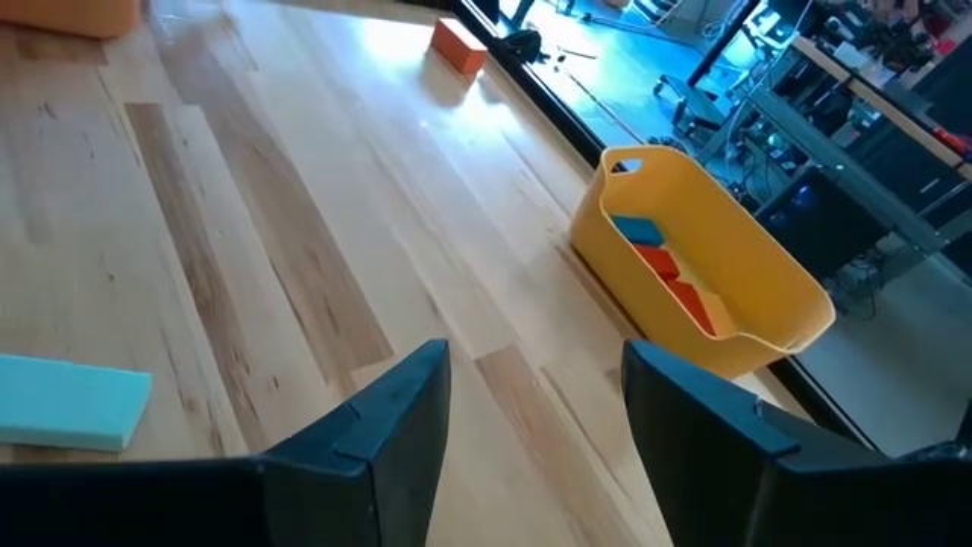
You're looking through the wrist camera. How would you move to aim straight at the blue block at (72, 404)? [cm] Roughly is fine. Reply in plain English.
=> The offset is 17cm to the left and 6cm down.
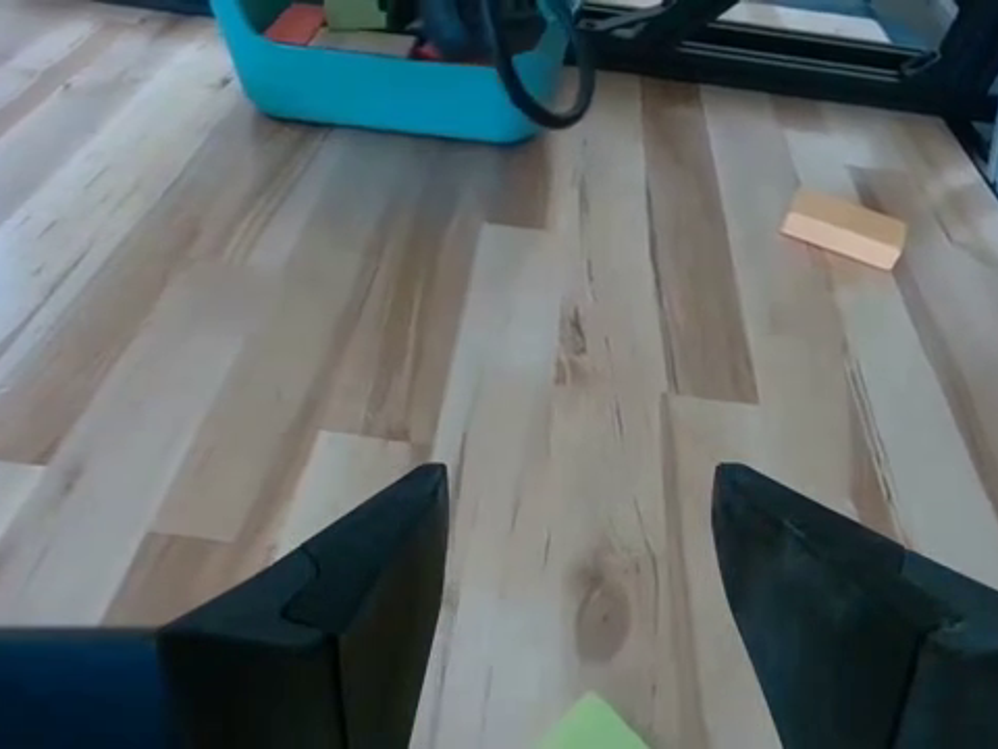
You're looking through the wrist camera. How would you move to aim straight at the orange block at (828, 221)? [cm] Roughly is fine. Reply in plain English.
=> The offset is 15cm to the right and 1cm up.
